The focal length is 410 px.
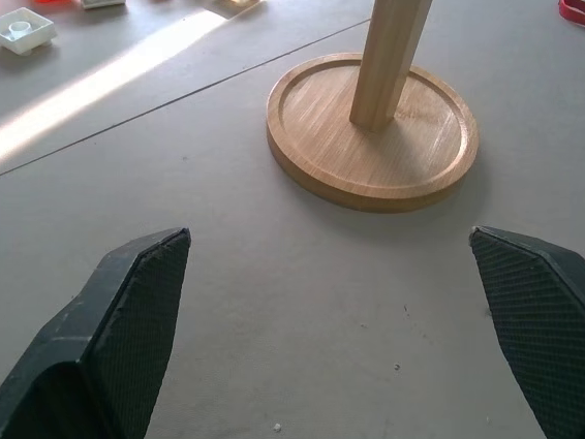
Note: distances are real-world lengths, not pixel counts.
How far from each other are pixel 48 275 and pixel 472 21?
1.164 ft

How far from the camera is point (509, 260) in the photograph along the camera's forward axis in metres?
0.085

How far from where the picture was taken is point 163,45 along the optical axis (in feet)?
0.910

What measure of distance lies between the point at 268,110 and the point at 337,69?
66 millimetres

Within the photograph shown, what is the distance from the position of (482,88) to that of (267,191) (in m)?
0.173

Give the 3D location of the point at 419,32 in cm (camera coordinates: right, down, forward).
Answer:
(5.9, -8.7, 18.8)

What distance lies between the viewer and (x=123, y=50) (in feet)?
0.891

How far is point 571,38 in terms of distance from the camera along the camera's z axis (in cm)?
32.7

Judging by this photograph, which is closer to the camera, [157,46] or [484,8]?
[157,46]

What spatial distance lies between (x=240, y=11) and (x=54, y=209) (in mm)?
210

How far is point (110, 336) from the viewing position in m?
0.060

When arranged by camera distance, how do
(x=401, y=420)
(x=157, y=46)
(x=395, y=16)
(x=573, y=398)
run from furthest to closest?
(x=157, y=46)
(x=395, y=16)
(x=401, y=420)
(x=573, y=398)

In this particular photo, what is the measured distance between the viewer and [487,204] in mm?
209

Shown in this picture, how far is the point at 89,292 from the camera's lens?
0.066m

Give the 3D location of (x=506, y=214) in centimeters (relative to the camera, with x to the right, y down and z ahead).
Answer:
(10.9, -0.3, 20.6)

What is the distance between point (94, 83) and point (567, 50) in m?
0.347

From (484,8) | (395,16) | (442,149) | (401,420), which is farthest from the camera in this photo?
(484,8)

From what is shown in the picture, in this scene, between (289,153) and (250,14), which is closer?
(289,153)

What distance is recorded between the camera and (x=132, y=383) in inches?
2.61

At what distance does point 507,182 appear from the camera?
0.219 m

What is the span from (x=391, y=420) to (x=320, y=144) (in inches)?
5.41

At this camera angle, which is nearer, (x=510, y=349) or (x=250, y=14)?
(x=510, y=349)

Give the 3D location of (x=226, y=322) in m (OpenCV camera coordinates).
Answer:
(-0.026, 0.041, 0.160)
